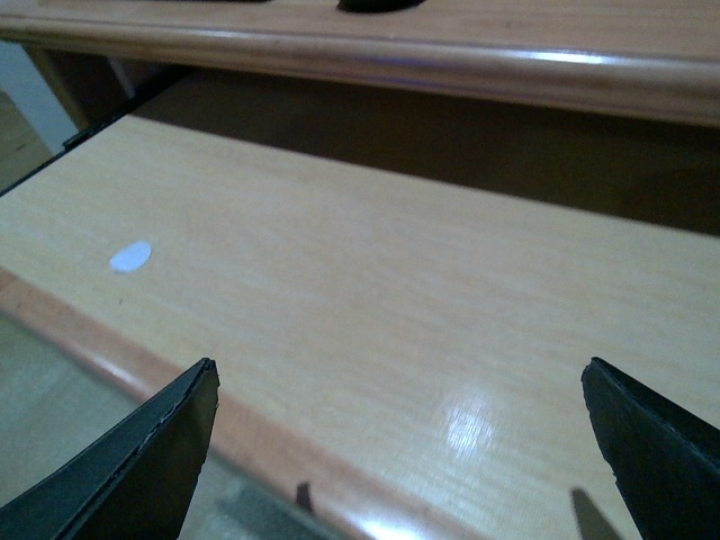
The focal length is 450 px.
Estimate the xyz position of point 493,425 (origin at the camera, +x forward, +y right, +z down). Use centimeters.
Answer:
(16.9, 5.0, 5.7)

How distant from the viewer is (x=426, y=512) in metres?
0.143

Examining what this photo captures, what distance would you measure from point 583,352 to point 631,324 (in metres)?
0.027

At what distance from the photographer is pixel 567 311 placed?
7.86 inches

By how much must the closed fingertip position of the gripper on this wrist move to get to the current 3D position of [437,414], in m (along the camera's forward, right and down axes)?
(0.075, 0.022, 0.032)

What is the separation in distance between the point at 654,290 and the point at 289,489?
0.176m

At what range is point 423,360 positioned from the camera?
193 millimetres

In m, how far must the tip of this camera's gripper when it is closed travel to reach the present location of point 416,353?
0.098

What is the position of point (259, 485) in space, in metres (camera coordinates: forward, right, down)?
(0.158, -0.036, 0.075)

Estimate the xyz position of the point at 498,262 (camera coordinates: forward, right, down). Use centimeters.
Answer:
(22.4, 6.9, -0.6)

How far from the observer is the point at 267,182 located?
0.987ft

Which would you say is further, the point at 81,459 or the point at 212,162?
the point at 212,162

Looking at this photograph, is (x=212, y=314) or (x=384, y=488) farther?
(x=212, y=314)

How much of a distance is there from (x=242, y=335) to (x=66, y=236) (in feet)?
0.550

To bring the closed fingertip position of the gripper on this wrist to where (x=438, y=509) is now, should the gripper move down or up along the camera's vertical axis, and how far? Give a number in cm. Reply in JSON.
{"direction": "down", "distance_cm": 5.7}

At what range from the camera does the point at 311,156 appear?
31.5 centimetres

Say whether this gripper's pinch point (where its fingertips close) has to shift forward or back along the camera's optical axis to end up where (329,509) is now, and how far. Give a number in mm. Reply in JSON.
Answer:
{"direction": "forward", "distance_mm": 48}

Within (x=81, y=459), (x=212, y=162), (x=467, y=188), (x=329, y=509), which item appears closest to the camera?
(x=81, y=459)

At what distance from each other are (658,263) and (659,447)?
0.528 ft

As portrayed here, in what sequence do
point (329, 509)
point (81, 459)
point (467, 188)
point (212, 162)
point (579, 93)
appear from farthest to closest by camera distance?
point (212, 162)
point (467, 188)
point (579, 93)
point (329, 509)
point (81, 459)

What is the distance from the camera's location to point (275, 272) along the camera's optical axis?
24.3 centimetres

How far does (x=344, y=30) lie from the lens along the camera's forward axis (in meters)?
0.245

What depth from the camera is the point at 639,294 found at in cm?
20.0

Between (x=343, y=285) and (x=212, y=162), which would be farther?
(x=212, y=162)

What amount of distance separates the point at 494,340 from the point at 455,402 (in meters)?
0.035

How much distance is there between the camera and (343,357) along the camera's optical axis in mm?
201

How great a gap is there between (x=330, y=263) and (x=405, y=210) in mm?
56
